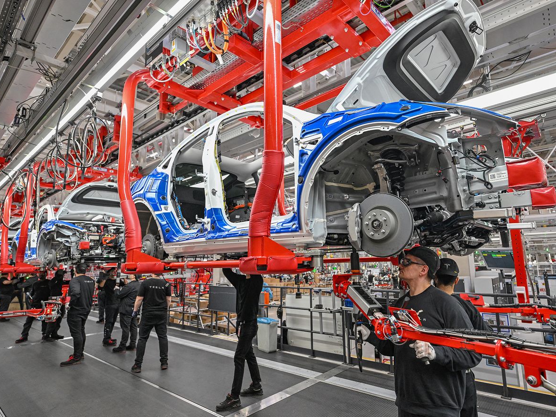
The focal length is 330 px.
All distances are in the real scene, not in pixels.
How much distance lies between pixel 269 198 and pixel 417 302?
1.19 m

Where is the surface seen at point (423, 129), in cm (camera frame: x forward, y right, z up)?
(208, 92, 50)

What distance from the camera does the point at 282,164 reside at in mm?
2432

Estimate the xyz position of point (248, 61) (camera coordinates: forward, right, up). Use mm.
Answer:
(3861, -352, 1730)

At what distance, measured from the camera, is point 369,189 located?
2883 millimetres

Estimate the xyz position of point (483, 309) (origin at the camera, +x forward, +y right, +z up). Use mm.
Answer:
(3098, 1949, -961)

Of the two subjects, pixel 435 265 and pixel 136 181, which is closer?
pixel 435 265

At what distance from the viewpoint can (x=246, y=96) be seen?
16.2ft

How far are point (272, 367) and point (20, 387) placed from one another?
11.2 ft

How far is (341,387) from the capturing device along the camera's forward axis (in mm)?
4140

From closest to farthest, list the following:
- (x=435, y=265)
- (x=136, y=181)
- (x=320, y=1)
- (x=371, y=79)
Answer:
(x=435, y=265) < (x=371, y=79) < (x=320, y=1) < (x=136, y=181)

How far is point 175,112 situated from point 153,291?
2.95 metres

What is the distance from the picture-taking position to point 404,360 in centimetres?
191

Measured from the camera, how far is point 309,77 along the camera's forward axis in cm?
412

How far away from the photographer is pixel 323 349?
5.80m

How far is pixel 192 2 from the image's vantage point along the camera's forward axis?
11.1 feet

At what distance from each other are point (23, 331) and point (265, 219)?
789 cm

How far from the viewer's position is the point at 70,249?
287 inches

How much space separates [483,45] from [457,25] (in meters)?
0.39

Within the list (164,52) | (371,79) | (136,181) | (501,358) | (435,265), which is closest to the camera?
(501,358)

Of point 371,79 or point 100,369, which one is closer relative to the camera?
point 371,79

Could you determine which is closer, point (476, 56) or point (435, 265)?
point (435, 265)

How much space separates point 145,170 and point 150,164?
434 mm
